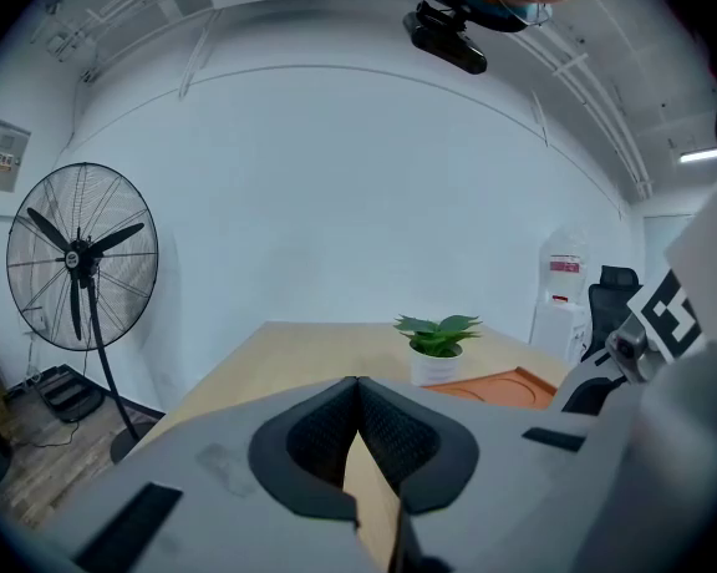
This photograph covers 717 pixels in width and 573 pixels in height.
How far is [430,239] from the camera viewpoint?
2.668 feet

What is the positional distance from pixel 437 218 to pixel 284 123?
83.1 centimetres

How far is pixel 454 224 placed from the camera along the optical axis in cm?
82.4

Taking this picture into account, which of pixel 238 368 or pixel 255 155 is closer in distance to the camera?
pixel 238 368

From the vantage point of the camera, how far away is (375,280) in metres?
0.80

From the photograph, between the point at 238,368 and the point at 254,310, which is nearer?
the point at 238,368

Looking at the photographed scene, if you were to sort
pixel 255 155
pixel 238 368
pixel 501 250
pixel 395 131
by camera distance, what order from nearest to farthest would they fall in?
pixel 238 368
pixel 255 155
pixel 395 131
pixel 501 250

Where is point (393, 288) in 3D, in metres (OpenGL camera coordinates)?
(0.155, -0.008, -0.813)

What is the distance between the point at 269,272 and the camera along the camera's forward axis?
0.73m

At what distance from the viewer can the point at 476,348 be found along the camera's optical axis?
549mm

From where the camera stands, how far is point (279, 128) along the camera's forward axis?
65.6 centimetres

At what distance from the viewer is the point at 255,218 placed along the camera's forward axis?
2.276ft

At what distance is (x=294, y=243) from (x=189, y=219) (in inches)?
20.32

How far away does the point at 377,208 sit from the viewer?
2.506 ft

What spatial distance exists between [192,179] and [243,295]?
1.990 ft

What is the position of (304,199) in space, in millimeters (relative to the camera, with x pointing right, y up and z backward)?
(-222, 358, -716)

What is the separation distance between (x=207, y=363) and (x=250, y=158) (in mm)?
973
